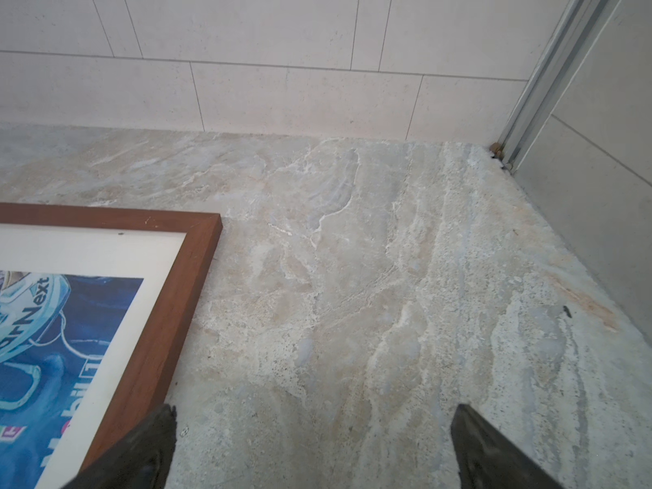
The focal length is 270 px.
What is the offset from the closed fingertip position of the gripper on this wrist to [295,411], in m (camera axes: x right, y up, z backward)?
(-0.012, -0.035, -0.063)

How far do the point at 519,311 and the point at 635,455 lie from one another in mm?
90

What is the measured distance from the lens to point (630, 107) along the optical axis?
0.970 ft

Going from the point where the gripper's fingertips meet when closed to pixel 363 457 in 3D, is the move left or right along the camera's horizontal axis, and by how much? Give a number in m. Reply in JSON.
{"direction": "right", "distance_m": 0.026}

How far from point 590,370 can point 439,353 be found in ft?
0.333

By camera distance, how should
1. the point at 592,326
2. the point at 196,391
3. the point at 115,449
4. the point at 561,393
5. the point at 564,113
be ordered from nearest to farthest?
1. the point at 115,449
2. the point at 196,391
3. the point at 561,393
4. the point at 592,326
5. the point at 564,113

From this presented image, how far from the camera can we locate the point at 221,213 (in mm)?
272

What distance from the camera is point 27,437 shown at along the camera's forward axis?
13.1 centimetres

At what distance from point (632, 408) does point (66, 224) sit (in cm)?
43.9

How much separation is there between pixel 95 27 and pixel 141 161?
0.168m

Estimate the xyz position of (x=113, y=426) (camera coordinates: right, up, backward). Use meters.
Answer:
(-0.109, -0.087, -0.129)

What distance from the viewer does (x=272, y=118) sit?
16.18 inches

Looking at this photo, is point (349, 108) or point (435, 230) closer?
point (435, 230)

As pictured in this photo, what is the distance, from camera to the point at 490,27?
0.355 meters

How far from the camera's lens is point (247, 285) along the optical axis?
21.3 cm

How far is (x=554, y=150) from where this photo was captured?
1.218ft

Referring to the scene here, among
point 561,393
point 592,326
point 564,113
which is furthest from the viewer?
point 564,113

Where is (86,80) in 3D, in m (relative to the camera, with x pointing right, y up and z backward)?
(-0.332, 0.212, -0.377)

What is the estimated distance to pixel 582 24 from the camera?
1.102 feet

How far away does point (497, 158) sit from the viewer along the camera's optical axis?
0.432m

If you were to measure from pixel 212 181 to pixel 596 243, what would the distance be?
0.432m

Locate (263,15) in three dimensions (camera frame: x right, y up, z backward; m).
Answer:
(-0.077, 0.256, -0.342)

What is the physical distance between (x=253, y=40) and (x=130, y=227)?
0.884 ft

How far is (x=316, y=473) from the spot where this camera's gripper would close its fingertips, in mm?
70

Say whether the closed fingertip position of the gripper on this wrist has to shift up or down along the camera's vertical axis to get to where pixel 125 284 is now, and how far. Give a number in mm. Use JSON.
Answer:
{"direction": "up", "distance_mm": 29}

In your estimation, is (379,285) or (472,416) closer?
(472,416)

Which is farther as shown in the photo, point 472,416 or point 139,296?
point 139,296
